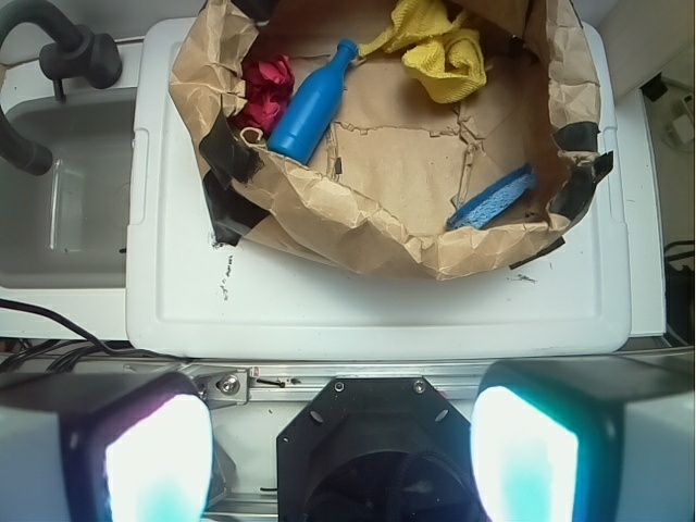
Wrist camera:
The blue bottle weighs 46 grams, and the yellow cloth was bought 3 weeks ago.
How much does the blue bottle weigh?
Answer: 46 grams
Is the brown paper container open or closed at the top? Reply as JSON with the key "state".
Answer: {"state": "open"}
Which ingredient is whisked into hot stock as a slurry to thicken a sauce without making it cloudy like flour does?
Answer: Cornstarch or arrowroot
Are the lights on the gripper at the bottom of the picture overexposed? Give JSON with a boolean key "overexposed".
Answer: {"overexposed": true}
how far away is the point at <395, 213> from the camera in this shot
I need it in cm.
Answer: 29.2 cm
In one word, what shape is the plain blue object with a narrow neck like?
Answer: Bottle
